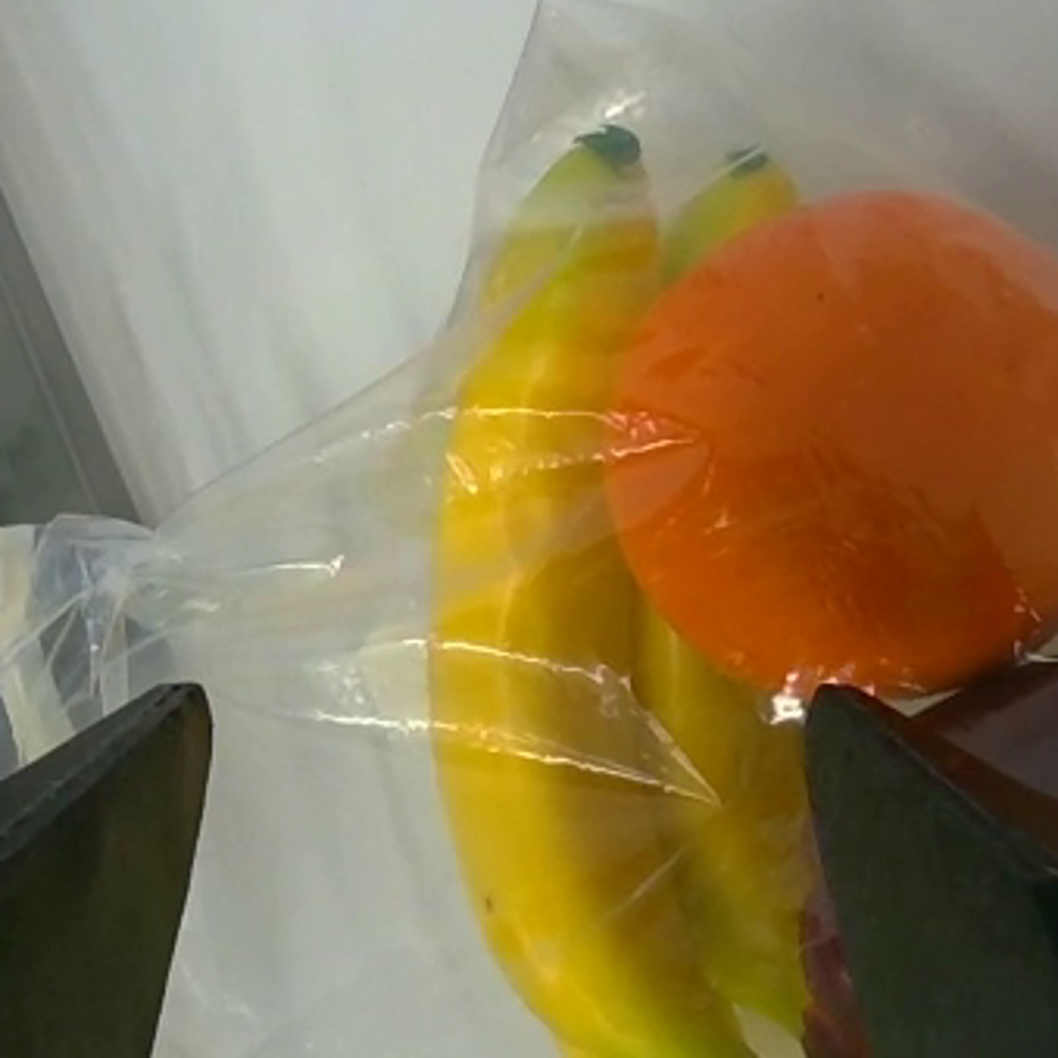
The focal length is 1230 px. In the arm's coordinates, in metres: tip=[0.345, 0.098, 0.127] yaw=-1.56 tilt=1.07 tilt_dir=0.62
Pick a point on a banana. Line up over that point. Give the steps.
Banana: at (738, 759)
Going straight down, the gripper lands at: (674, 679)
Gap right in the image ~ 0.008 m
Gap up in the image ~ -0.011 m
Image right, in the arm's axes = (cos(yaw), sin(yaw)) = (cos(-1.56), sin(-1.56)) = (0.011, -1.000)
Image up, in the arm's axes = (-sin(yaw), cos(yaw)) = (1.000, 0.011)
Move = gap right * image right + gap up * image up = 0.008 * (0.011, -1.000) + (-0.011) * (1.000, 0.011) = (-0.011, -0.008) m
New position = tip + move = (0.345, 0.098) + (-0.011, -0.008) = (0.334, 0.090) m
Distance to move = sqrt((-0.011)**2 + (-0.008)**2) = 0.014 m
Lined up before the move (within 0.02 m)? 0.014 < 0.02, so yes
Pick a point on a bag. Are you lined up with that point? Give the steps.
Bag: at (759, 422)
Going straight down, the gripper lands at: (674, 679)
Gap right in the image ~ 0.017 m
Gap up in the image ~ 0.035 m
Image right, in the arm's axes = (cos(yaw), sin(yaw)) = (cos(-1.56), sin(-1.56)) = (0.011, -1.000)
Image up, in the arm's axes = (-sin(yaw), cos(yaw)) = (1.000, 0.011)
Move = gap right * image right + gap up * image up = 0.017 * (0.011, -1.000) + 0.035 * (1.000, 0.011) = (0.035, -0.017) m
New position = tip + move = (0.345, 0.098) + (0.035, -0.017) = (0.380, 0.081) m
Distance to move = sqrt(0.035**2 + (-0.017)**2) = 0.039 m
Lined up (within 0.02 m)? 0.039 >= 0.02, so no
